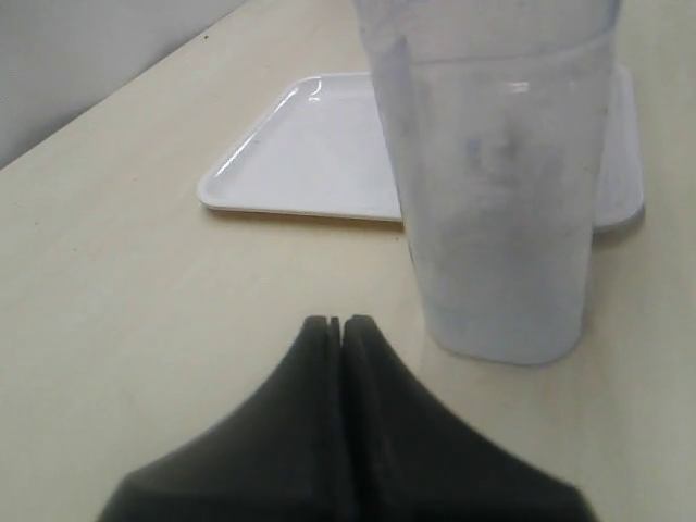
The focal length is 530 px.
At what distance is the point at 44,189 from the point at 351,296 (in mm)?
298

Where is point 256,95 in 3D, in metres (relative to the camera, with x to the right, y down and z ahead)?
(-0.081, -0.127, 0.483)

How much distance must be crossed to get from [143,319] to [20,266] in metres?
0.125

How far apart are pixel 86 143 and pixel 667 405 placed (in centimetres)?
47.0

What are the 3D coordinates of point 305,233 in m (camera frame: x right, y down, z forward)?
(-0.023, -0.002, 0.307)

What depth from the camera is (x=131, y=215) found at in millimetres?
365

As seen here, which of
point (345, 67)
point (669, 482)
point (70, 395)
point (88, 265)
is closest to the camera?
point (669, 482)

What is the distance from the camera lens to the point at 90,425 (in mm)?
233

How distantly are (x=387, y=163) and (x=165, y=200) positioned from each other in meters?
0.155

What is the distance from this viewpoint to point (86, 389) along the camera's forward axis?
0.250 metres

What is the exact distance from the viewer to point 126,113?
0.511 meters

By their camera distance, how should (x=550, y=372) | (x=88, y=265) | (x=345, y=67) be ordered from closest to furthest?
(x=550, y=372), (x=88, y=265), (x=345, y=67)

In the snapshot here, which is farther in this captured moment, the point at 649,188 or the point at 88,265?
the point at 88,265

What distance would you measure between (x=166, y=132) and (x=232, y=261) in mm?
210

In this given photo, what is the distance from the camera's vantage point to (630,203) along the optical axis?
264 millimetres

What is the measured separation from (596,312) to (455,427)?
0.573 feet

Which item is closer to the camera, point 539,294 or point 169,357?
point 539,294

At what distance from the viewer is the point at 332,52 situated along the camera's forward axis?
1.728ft

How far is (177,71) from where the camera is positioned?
0.580m

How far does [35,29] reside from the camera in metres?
0.493

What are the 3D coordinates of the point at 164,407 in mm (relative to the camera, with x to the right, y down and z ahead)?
(-78, 73, 232)

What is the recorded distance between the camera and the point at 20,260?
352mm

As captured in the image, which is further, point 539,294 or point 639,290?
point 639,290
